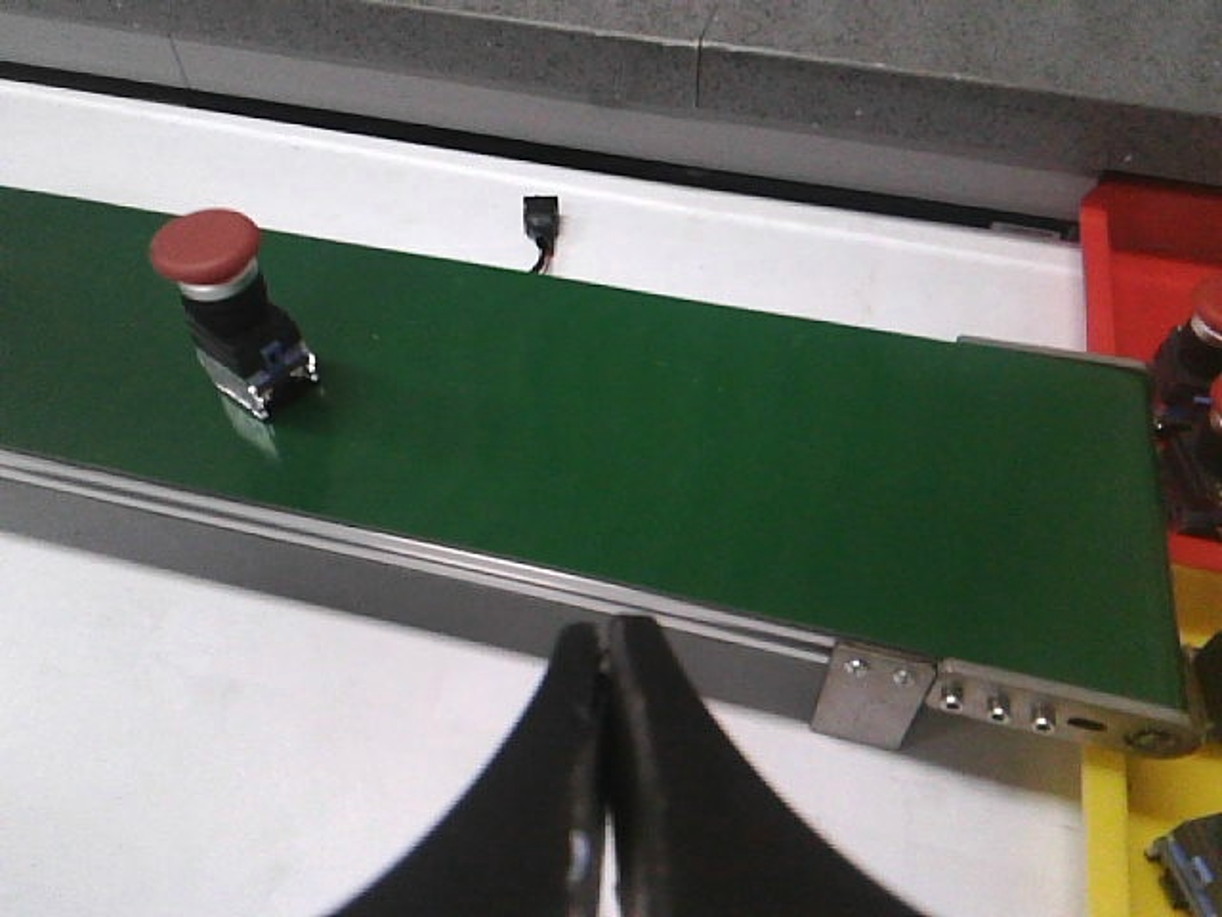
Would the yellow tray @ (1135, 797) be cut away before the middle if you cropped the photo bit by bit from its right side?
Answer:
Yes
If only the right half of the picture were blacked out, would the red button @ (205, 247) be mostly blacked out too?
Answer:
No
